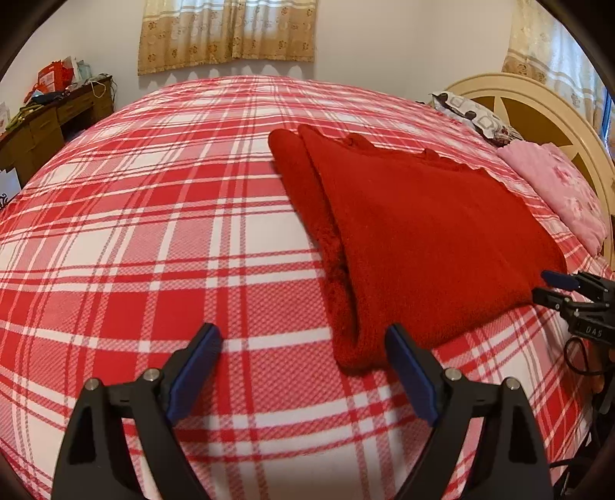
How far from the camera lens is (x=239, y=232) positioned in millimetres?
167

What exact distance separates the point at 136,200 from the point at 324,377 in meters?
0.219

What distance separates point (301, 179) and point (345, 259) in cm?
8.1

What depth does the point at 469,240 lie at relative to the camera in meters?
0.169

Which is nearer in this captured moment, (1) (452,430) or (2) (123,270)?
(1) (452,430)

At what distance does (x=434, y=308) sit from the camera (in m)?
0.125

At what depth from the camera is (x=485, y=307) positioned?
13.1 centimetres

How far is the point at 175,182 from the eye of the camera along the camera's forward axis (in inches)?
8.05

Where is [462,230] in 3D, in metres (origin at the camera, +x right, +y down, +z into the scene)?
(0.146, -0.029, 0.174)

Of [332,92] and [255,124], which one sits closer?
[255,124]

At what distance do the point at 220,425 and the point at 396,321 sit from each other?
0.103 meters

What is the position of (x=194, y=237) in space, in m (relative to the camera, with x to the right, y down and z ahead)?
(-0.078, -0.018, 0.159)

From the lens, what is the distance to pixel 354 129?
0.366 metres

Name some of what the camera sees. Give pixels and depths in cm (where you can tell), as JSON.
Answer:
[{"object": "folded red sweater", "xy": [415, 239], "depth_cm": 15.2}, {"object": "pink cloth", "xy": [557, 189]}, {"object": "headboard", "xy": [546, 115]}]

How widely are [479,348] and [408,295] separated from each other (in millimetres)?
76

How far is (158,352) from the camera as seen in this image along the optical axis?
0.333ft

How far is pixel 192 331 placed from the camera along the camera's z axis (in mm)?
113
